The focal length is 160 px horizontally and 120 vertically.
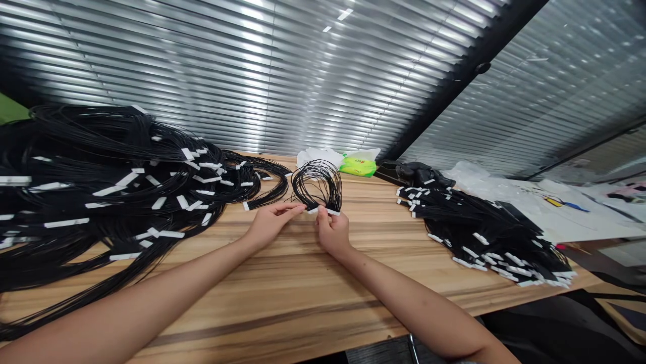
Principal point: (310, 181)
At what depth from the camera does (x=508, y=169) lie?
1171mm

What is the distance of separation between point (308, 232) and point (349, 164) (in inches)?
13.98

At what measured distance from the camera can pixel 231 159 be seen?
0.480 metres

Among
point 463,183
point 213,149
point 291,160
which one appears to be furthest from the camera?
point 463,183

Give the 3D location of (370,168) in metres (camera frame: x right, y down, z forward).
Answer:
(0.219, -0.061, 0.577)

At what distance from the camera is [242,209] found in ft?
1.158

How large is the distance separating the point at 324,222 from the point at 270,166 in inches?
12.59

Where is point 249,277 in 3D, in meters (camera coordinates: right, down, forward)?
(-0.094, 0.198, 0.247)

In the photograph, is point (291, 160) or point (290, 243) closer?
point (290, 243)

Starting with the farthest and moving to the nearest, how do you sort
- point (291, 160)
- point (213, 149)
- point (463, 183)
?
point (463, 183), point (291, 160), point (213, 149)

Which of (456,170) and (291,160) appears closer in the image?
(291,160)

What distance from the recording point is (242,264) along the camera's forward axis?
0.261 m

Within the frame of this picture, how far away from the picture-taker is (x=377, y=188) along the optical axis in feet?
1.837

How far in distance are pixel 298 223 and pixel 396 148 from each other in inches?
23.55

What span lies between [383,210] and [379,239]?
5.18 inches

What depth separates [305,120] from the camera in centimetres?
53.3

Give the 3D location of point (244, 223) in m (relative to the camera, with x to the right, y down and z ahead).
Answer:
(-0.137, 0.117, 0.330)

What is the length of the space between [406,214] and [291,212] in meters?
0.371

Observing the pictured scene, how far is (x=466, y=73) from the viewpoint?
44.8 cm

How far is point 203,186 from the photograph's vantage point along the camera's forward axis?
316mm

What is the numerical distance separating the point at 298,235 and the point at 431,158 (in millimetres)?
995

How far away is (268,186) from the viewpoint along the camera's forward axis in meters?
0.426
